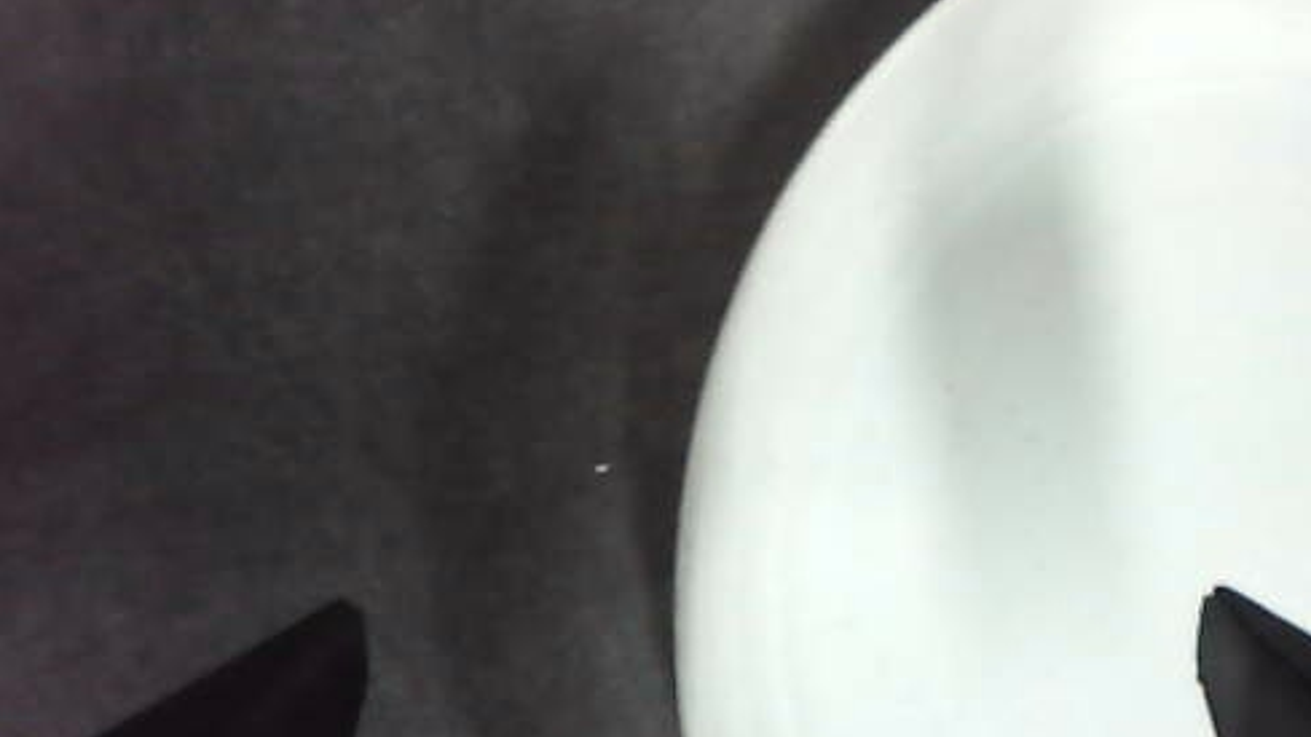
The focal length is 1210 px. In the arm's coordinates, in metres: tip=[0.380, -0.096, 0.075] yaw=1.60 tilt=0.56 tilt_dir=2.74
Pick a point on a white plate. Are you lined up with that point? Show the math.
White plate: pixel (1170, 389)
Going straight down, the gripper lands at: (738, 608)
Offset right in the image ≈ 0.074 m
Offset up in the image ≈ 0.031 m
Image right, in the arm's axes = (cos(yaw), sin(yaw)) = (cos(1.60), sin(1.60)) = (-0.029, 1.000)
Image up, in the arm's axes = (-sin(yaw), cos(yaw)) = (-1.000, -0.029)
Move = offset right · image right + offset up · image up = 0.074 · (-0.029, 1.000) + 0.031 · (-1.000, -0.029) = (-0.033, 0.073) m
New position = tip + move = (0.380, -0.096) + (-0.033, 0.073) = (0.347, -0.023) m
Length of the move = √((-0.033)² + 0.073²) = 0.080 m
Lined up (within 0.02 m)? 0.080 ≥ 0.02, so no
